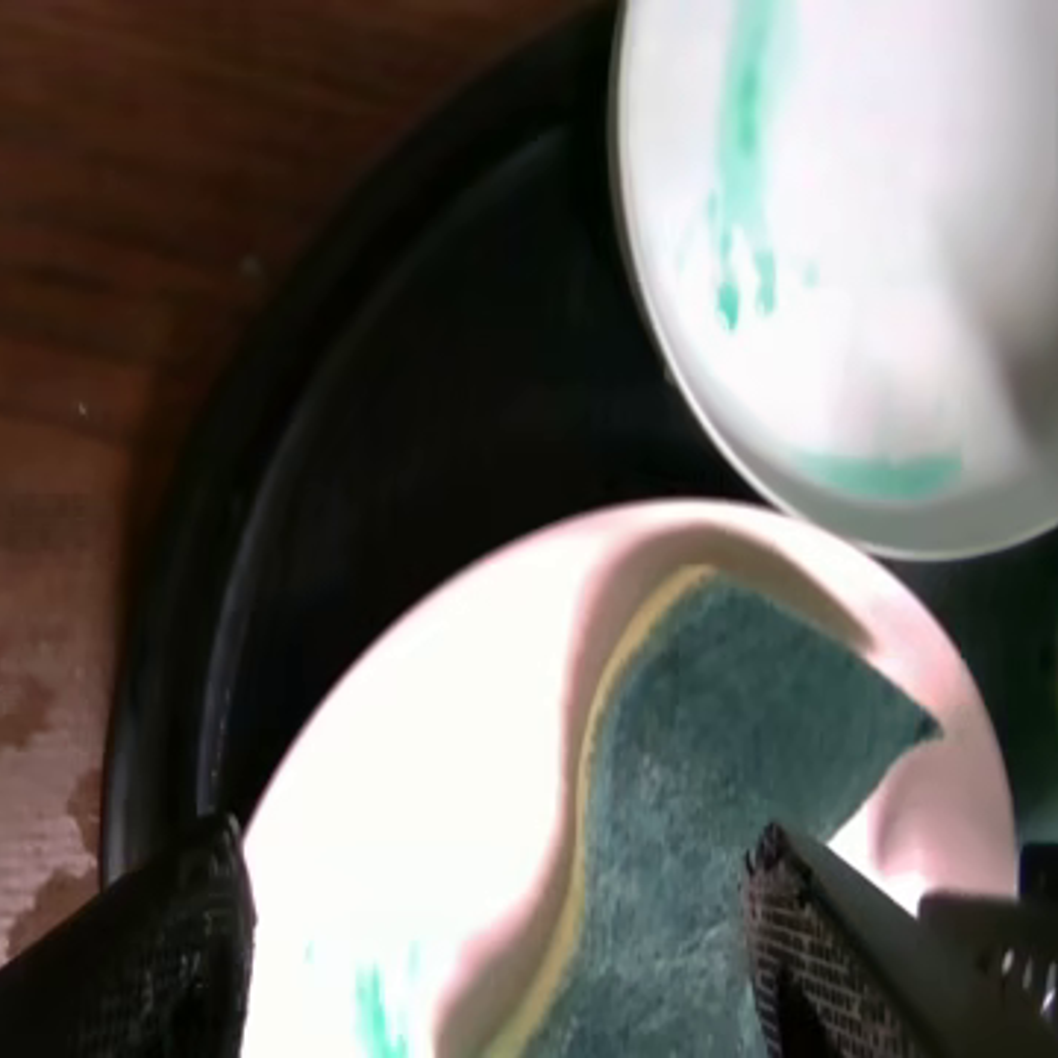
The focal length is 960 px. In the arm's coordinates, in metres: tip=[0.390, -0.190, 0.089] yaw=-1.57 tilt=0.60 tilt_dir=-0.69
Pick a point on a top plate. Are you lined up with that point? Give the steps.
Top plate: at (956, 186)
Spot straight below the gripper: (324, 727)
Gap right in the picture ≈ 0.142 m
Gap up in the picture ≈ 0.111 m
Picture right, in the arm's axes = (cos(yaw), sin(yaw)) = (cos(-1.57), sin(-1.57)) = (0.001, -1.000)
Picture up, in the arm's axes = (-sin(yaw), cos(yaw)) = (1.000, 0.001)
Move = gap right · picture right + gap up · picture up = 0.142 · (0.001, -1.000) + 0.111 · (1.000, 0.001) = (0.111, -0.142) m
New position = tip + move = (0.390, -0.190) + (0.111, -0.142) = (0.501, -0.332) m
Length of the move = √(0.111² + (-0.142)²) = 0.180 m
Lined up (within 0.02 m)? 0.180 ≥ 0.02, so no
